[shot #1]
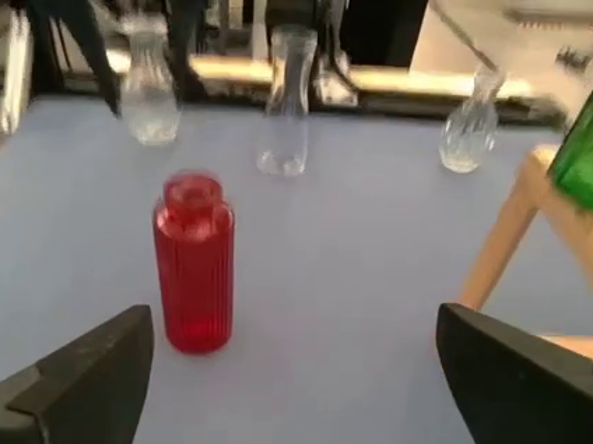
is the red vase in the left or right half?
Left
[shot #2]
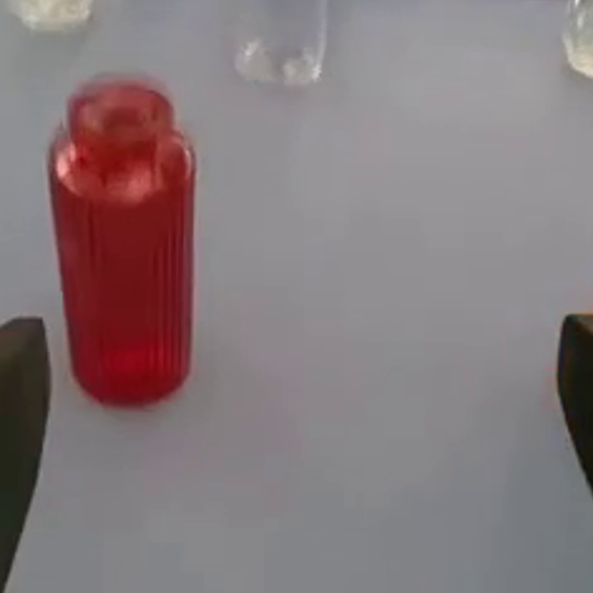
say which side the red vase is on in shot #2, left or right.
Left
